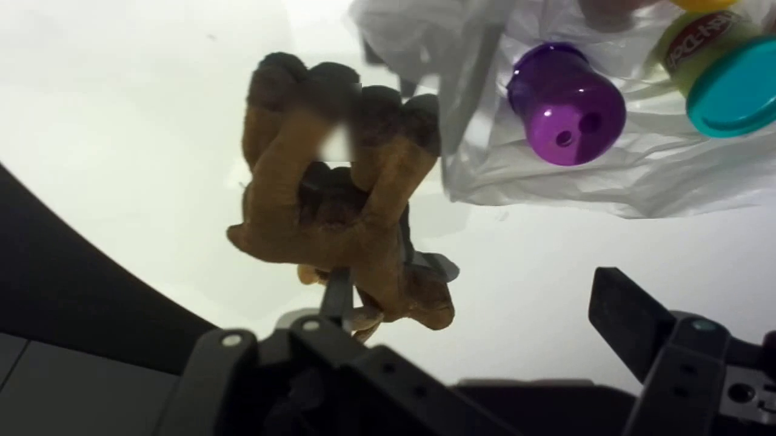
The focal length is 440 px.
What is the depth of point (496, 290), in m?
0.406
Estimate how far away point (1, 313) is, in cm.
164.2
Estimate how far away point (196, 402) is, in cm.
8.8
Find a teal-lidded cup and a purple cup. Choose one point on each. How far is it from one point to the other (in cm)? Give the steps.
Teal-lidded cup: at (715, 75), depth: about 20.3 cm
Purple cup: at (564, 109), depth: about 20.8 cm
Gap across the image: about 6.8 cm
Depth gap = 20.8 - 20.3 = 0.5 cm
Total distance = sqrt(gap across the image^2 + depth gap^2) = sqrt(6.8^2 + 0.5^2) = 6.8 cm
